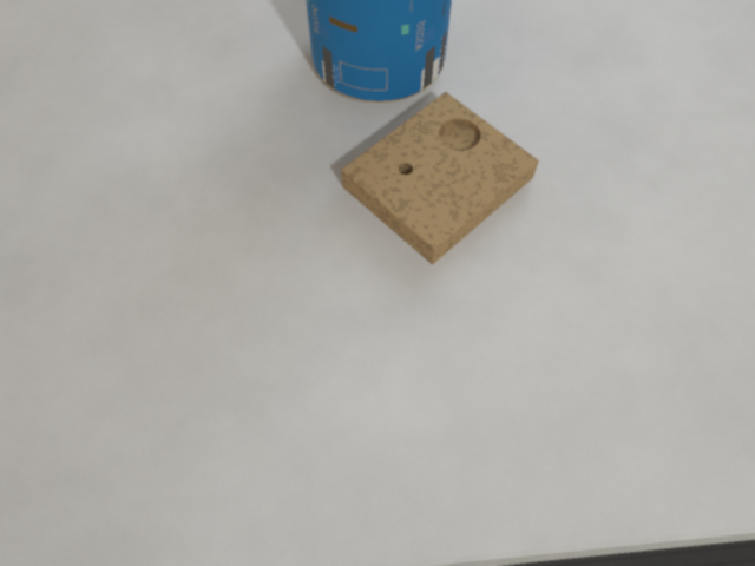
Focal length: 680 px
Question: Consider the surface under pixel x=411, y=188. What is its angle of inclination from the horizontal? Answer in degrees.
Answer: 0°.

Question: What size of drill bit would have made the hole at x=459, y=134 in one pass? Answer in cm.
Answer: 2 cm.

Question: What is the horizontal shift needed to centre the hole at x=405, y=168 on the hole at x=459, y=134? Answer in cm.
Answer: 3 cm.

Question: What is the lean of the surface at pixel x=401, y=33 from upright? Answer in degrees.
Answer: 0°.

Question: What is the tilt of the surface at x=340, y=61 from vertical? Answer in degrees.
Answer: 0°.

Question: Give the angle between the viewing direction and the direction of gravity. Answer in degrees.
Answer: 28°.

